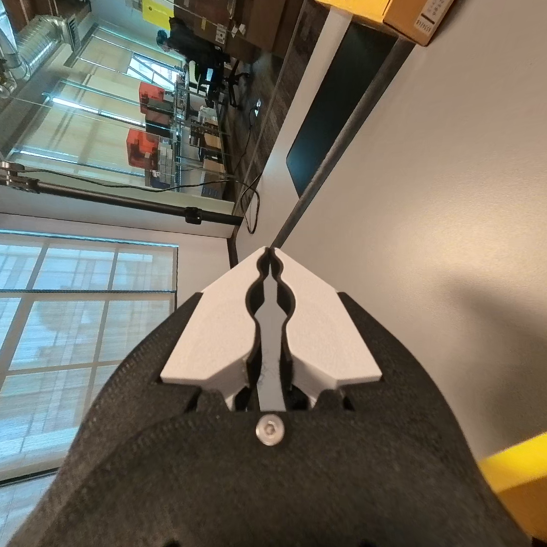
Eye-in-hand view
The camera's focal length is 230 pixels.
Which one's nearer, the point at <490, 393> or the point at <35, 16>?
=> point at <490, 393>
I need the depth offset of the point at <61, 209> relative to the point at <499, 202>, please. Measure in m. Digits only.
=> 2.49
Please compare the point at <404, 546> and the point at <104, 0> and say which is nearer to the camera.
=> point at <404, 546>
Range to the point at <123, 131> in m? Digits only.
=> 4.12
what's the real distance the point at <490, 393> to the point at <104, 0>
Measure in m. Digits only.
=> 7.63
